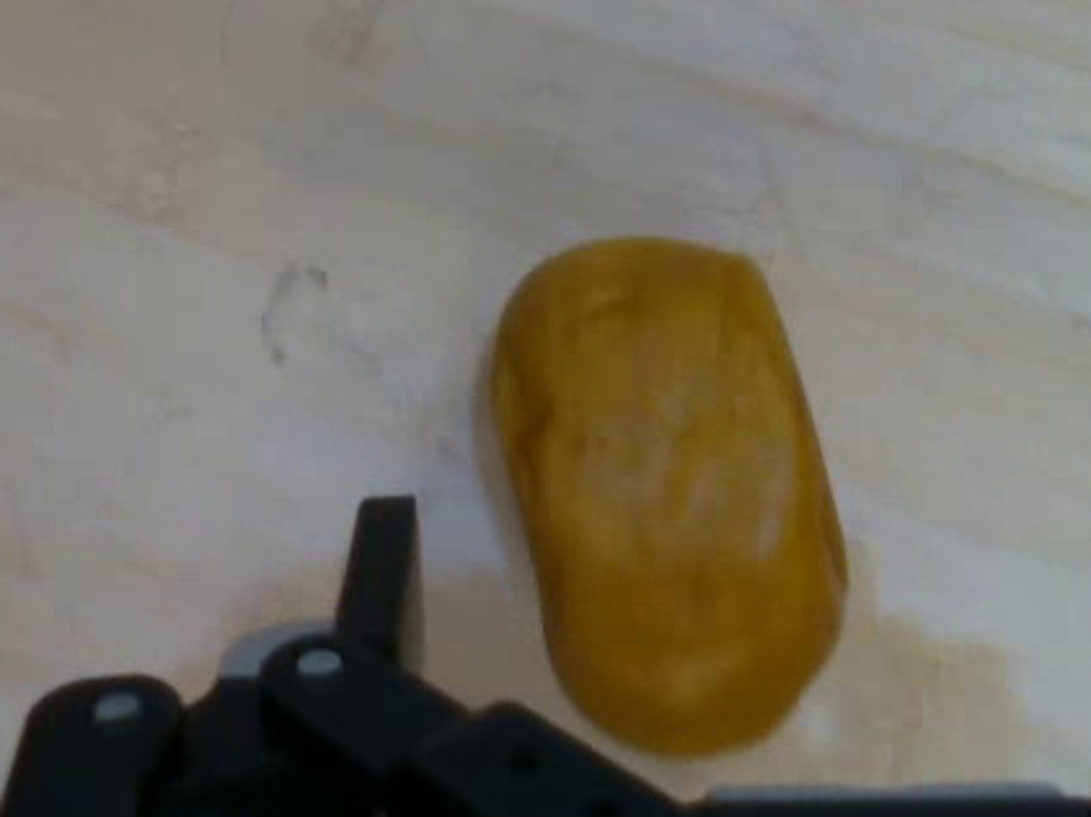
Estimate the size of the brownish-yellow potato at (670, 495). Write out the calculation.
True size ≈ 9.2 cm
Opposite edges: (605, 241), (735, 747)
Size in the image = sqrt((735 - 605)^2 + (747 - 241)^2) = 522 px
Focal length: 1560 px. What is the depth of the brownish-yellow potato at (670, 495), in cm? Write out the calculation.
Depth = focal length * true size / size in the image = 1560 * 9.2 / 522 = 27.5 cm
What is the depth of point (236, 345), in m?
0.336
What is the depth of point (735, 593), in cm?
25.8
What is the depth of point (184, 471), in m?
0.332
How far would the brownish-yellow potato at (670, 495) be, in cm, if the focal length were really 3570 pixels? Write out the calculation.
Depth = focal length * true size / size in the image = 3570 * 9.2 / 522 = 62.9 cm
